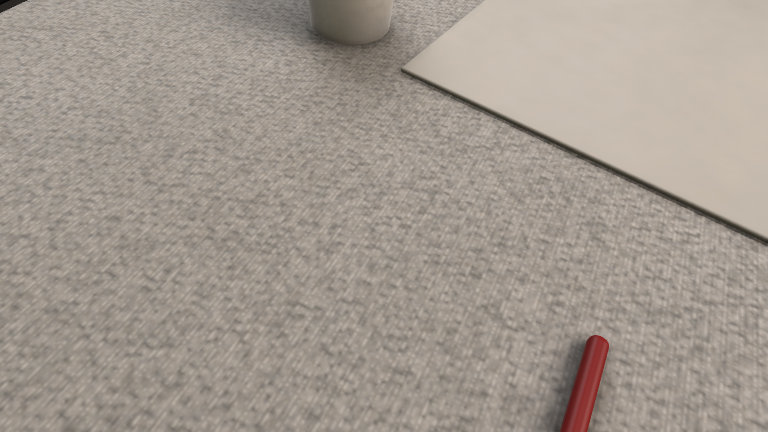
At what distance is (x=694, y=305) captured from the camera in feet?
0.738

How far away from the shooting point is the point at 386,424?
0.183m

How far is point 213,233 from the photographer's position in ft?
0.764

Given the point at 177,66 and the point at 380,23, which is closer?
the point at 177,66

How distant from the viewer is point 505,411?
18.9 cm

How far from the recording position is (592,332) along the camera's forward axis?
0.213 metres

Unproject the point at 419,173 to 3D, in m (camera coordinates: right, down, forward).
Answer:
(0.020, -0.024, 0.267)

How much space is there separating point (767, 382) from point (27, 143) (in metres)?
0.387

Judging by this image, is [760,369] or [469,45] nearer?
[760,369]

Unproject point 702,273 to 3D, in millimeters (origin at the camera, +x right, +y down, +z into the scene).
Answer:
(161, 29, 237)

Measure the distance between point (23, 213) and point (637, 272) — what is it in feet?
1.007

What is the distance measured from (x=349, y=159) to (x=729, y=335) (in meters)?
0.207

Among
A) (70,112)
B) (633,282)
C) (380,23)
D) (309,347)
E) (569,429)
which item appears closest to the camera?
(569,429)

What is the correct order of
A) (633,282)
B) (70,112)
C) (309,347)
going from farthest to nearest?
(70,112), (633,282), (309,347)

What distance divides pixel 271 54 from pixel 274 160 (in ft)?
0.343

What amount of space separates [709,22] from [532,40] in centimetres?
16.5

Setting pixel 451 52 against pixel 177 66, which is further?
pixel 451 52

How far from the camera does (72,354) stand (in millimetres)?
192

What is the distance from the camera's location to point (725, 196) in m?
0.266

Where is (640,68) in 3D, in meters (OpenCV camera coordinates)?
(0.186, -0.107, 0.341)

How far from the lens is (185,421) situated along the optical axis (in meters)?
0.179

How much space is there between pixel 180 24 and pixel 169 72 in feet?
0.194

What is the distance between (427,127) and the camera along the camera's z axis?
29.2 cm
